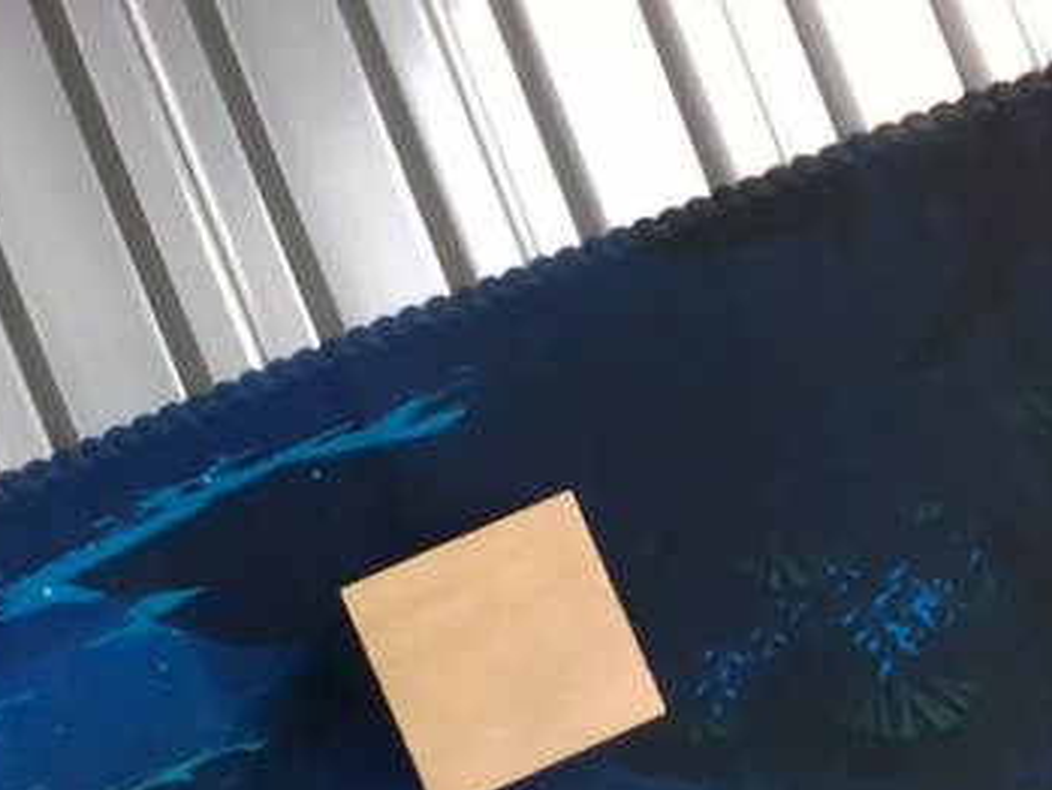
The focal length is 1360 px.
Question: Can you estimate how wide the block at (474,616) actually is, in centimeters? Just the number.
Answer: 6

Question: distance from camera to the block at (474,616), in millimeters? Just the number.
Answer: 311

